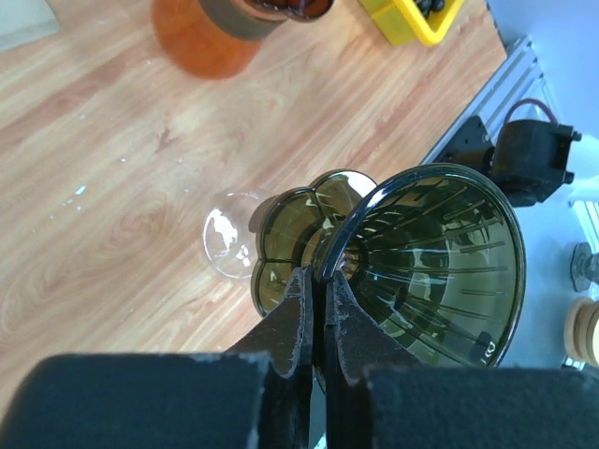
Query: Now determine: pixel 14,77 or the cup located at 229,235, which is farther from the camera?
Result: The cup located at 229,235.
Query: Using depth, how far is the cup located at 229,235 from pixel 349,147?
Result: 0.168 m.
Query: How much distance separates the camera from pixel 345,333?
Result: 0.085 m.
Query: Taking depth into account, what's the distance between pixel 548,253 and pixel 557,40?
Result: 0.350 m.
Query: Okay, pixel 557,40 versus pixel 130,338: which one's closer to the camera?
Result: Pixel 130,338.
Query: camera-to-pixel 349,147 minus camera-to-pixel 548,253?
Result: -0.234 m.
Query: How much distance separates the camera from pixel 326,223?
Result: 0.174 m.
